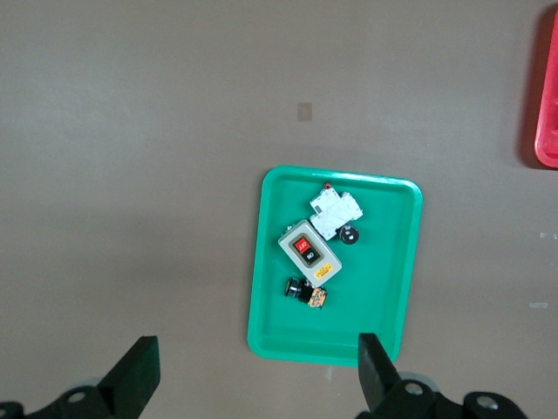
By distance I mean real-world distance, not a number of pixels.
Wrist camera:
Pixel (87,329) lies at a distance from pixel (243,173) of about 40.0 centimeters.
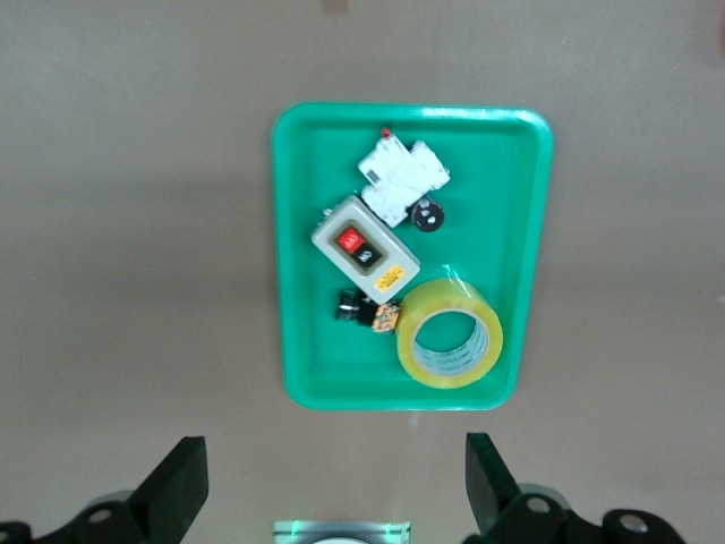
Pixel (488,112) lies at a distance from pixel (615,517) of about 37.6 centimeters.
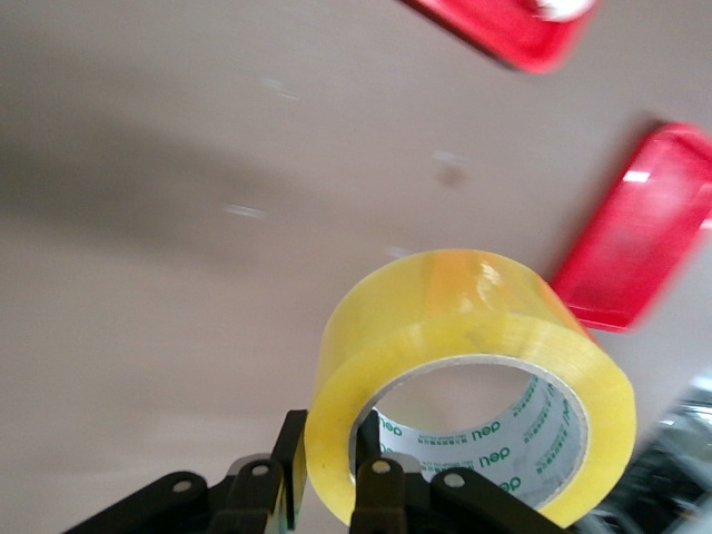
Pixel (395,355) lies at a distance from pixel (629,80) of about 59.8 centimeters.
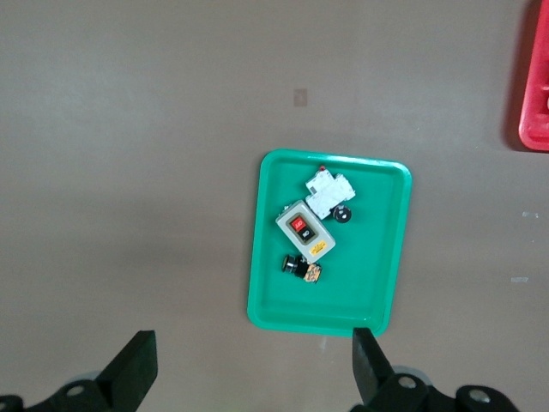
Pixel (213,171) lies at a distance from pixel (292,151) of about 14.7 centimeters.
